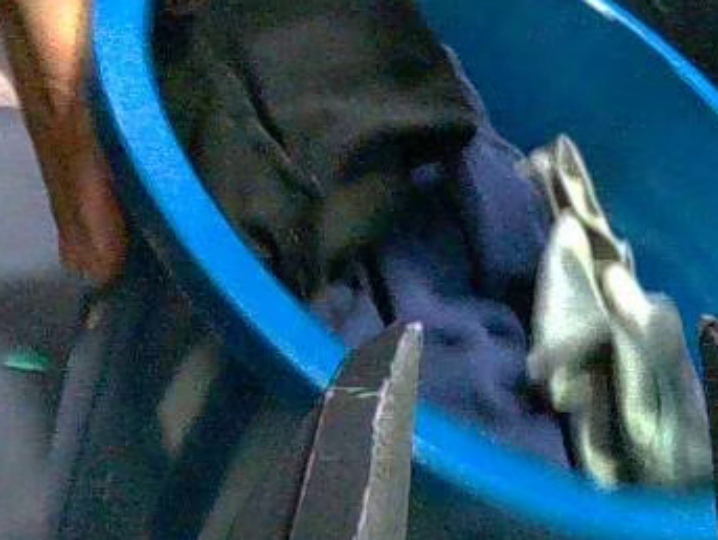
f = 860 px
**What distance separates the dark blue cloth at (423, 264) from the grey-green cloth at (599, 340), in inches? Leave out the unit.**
2.9

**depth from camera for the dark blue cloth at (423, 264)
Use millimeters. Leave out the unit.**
332

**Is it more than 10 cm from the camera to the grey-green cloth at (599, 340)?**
yes

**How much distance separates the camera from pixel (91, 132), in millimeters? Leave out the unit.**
227

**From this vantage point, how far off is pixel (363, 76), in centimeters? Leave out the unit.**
31.9

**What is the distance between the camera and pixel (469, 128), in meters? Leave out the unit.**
0.340

